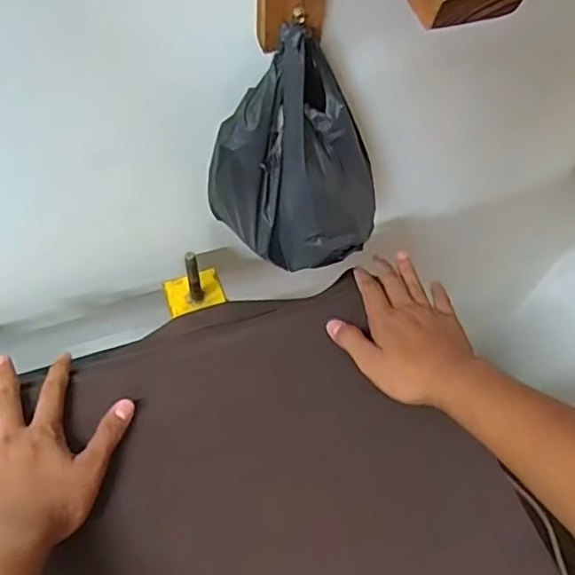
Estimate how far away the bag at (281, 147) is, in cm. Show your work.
Edges: (292, 23), (290, 272)
Physical size ≈ 21.8 cm
Size in the image = sqrt((292 - 290)^2 + (272 - 23)^2) = 249 px
Focal length ≈ 600 px
Distance from the camera = focal length * physical size / size in the image = 600 * 21.8 / 249 = 52.5 cm
